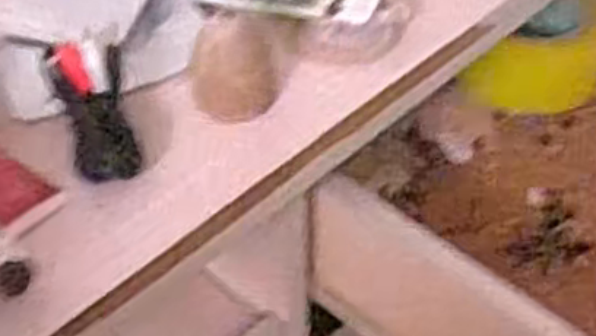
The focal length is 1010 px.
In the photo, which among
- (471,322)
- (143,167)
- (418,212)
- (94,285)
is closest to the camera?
(94,285)

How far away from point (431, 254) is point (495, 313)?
48mm

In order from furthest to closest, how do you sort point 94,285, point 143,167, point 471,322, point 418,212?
1. point 418,212
2. point 471,322
3. point 143,167
4. point 94,285

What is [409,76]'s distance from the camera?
558mm

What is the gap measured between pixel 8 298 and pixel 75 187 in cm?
7.4

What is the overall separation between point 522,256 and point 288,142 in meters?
0.24

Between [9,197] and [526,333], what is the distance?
28.1cm

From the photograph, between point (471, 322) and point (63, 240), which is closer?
point (63, 240)

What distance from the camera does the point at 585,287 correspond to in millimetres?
663

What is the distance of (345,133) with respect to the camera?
544 millimetres

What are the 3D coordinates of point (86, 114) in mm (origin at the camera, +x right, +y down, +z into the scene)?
(-105, -27, 504)

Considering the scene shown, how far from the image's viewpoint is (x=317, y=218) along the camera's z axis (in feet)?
1.99

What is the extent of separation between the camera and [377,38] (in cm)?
56.6

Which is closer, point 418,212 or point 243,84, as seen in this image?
point 243,84

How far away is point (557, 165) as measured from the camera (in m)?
0.74

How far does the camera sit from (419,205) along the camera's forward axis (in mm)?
717

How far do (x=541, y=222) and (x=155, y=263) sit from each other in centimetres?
33.5

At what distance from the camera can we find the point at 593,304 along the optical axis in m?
0.65

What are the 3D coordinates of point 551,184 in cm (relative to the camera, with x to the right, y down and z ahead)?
(18.4, 1.2, 72.7)

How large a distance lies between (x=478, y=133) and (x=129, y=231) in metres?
0.36

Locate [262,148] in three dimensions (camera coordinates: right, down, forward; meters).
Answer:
(-0.018, -0.010, 0.518)

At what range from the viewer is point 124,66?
55.7 cm

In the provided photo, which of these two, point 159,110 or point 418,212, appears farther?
point 418,212
